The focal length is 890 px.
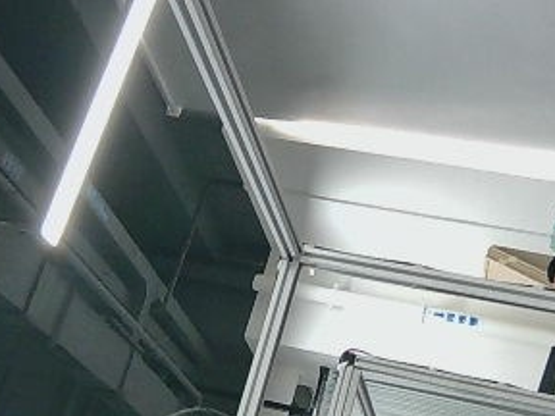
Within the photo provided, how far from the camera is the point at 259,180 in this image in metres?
1.306

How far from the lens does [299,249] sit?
1.559m

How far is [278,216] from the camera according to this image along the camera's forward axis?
1.417m

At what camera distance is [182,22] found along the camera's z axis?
40.01 inches
